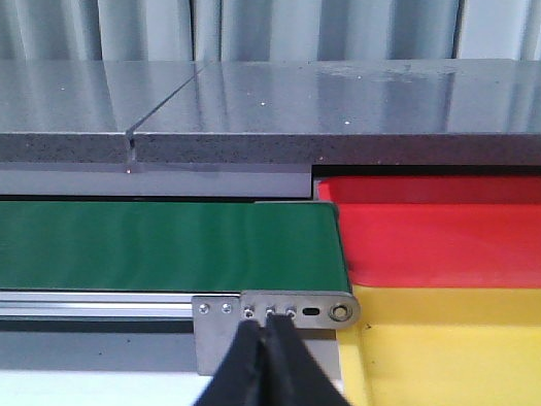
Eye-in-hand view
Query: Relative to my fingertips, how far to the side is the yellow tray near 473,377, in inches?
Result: 5.7 in to the right.
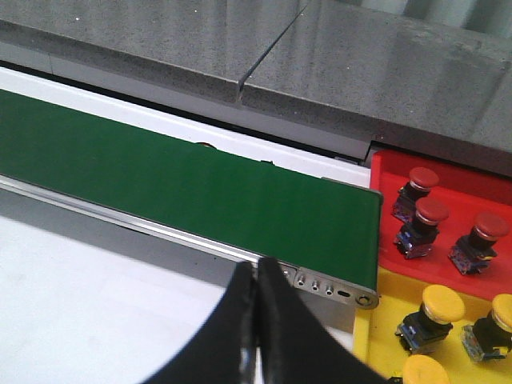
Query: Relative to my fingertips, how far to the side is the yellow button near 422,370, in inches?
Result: 5.1 in to the right.
